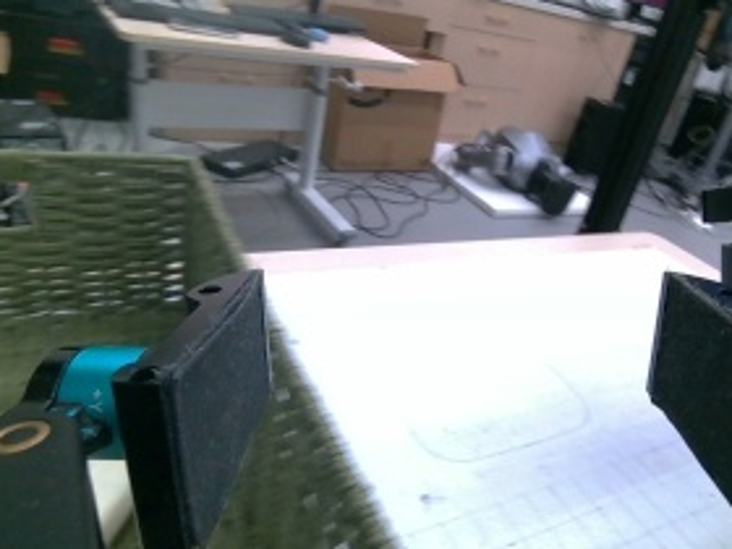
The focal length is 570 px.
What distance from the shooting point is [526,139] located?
2652 mm

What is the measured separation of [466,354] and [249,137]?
2328 millimetres

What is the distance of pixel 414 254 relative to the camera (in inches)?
22.76

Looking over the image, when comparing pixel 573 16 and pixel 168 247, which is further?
pixel 573 16

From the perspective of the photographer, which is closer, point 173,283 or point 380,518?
point 380,518

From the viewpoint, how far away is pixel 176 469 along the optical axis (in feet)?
0.227

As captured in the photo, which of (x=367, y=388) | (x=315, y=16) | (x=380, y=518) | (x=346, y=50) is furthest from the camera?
(x=315, y=16)

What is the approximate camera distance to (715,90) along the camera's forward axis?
3.455 meters

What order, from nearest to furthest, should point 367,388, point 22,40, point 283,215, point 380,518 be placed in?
point 380,518, point 367,388, point 283,215, point 22,40

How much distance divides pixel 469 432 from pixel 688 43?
4.335 ft

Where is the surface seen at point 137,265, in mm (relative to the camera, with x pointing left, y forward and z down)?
(154, 394, -6)

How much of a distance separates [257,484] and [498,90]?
10.262 ft

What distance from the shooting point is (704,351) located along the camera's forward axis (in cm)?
8.4

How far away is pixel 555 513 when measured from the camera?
321mm

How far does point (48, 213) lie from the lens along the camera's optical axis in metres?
0.356

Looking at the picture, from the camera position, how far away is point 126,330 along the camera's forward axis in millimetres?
391

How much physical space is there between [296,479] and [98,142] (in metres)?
2.493

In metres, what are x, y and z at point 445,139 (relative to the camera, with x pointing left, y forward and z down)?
(-0.443, 3.115, -0.741)

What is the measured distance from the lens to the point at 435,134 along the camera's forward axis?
2678 mm

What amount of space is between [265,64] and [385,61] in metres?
0.528

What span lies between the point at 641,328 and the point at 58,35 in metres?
2.606

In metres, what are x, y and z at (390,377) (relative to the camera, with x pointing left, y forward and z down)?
(-0.018, 0.402, 0.073)

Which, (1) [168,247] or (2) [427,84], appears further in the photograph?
(2) [427,84]
